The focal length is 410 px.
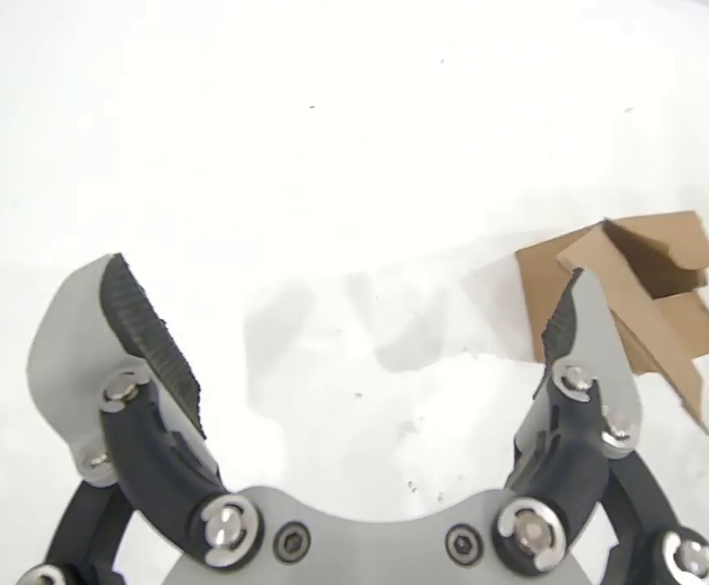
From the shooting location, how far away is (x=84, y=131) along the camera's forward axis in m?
0.234

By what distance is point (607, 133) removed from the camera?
31.8 centimetres

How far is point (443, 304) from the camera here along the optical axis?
0.274m

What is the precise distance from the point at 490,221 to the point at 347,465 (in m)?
0.189

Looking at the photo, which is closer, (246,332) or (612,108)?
(246,332)

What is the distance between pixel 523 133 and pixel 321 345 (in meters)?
0.223

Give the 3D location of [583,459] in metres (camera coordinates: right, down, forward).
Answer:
(0.041, 0.030, 0.072)

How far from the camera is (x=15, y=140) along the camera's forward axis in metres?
0.226

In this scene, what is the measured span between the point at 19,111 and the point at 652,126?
475mm

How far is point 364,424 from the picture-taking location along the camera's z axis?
0.256 metres

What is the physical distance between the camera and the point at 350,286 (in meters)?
0.261

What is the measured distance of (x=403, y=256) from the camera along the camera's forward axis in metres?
0.271

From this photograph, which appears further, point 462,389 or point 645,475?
point 462,389

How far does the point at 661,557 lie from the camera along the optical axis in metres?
0.065

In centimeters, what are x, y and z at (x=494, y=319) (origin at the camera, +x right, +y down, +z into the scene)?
(9.8, 1.9, 28.2)

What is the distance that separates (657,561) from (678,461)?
0.328m

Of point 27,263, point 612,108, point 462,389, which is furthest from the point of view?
point 612,108
